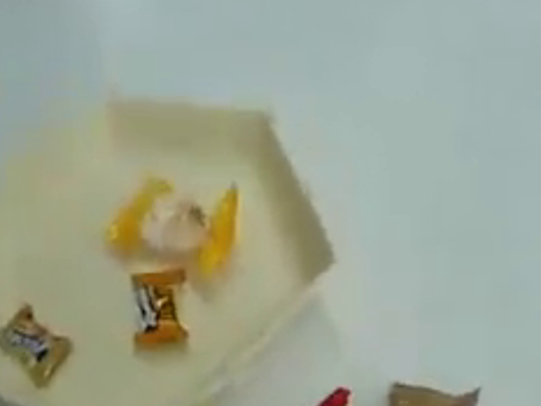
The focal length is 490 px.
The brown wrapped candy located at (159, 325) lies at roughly 21.9 centimeters from the camera.
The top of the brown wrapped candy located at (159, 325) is 1.7 centimeters above the tabletop.
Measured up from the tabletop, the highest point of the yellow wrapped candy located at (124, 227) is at 2.0 centimeters.
